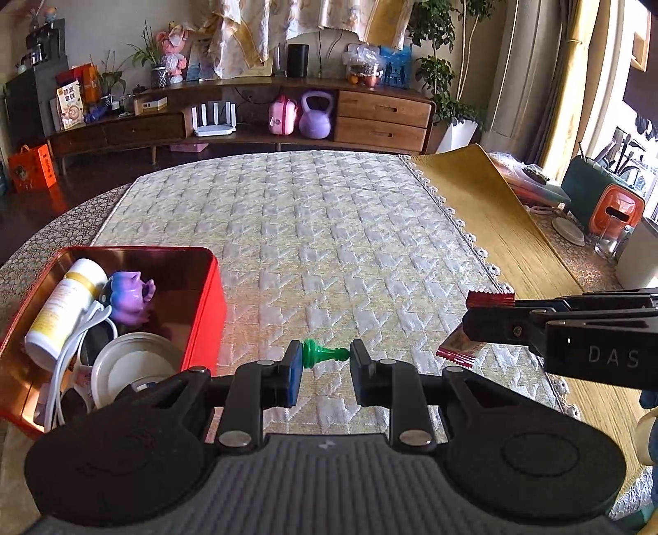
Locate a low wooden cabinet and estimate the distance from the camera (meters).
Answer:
[287, 119], 1.476 meters

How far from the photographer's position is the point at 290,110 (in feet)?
4.764

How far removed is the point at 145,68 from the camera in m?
1.369

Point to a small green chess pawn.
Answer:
(324, 353)

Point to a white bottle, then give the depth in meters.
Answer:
(61, 305), 0.179 meters

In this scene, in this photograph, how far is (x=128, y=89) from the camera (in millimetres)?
1469

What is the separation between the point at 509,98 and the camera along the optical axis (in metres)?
1.270

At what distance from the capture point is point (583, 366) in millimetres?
71

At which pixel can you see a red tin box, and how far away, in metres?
(205, 296), 0.209 metres

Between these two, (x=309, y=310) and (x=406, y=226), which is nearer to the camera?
(x=309, y=310)

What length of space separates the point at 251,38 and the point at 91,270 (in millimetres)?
1686

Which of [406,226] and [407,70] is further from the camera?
[407,70]

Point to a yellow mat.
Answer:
[493, 214]

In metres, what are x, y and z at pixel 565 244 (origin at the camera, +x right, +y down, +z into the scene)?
(0.441, -0.056, 0.439)

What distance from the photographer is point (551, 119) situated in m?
1.116

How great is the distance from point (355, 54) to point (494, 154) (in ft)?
3.824

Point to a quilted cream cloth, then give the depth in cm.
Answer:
[329, 231], 37.9 cm

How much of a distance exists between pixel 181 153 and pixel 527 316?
201.0cm

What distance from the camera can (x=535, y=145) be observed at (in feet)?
4.241

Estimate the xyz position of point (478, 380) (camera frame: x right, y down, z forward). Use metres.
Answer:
(0.047, 0.032, 0.082)

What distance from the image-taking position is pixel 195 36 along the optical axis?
129.0cm

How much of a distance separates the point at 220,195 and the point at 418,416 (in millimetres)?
426

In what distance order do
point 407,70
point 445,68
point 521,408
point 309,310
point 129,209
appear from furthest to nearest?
point 407,70 → point 445,68 → point 129,209 → point 309,310 → point 521,408
